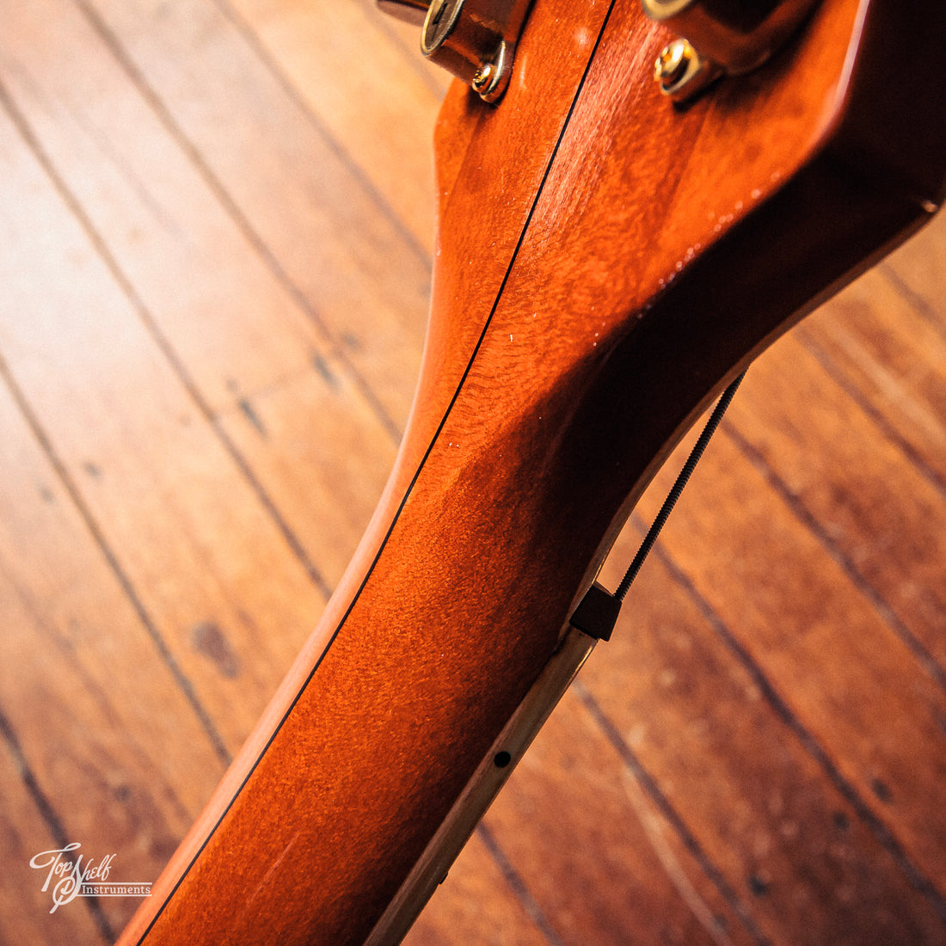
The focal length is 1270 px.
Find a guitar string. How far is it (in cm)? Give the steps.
Location: (608, 603)
Edge pixels: (587, 633), (745, 371)
Size in pixels = √((745 - 587)² + (633 - 371)²) = 306 px
Real size ≈ 5.7 cm
Depth = focal length × real size / size in pixels = 1270 × 5.7 / 306 = 23.7 cm
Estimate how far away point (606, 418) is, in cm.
21.1
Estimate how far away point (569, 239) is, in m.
0.208
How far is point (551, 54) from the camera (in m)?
0.222
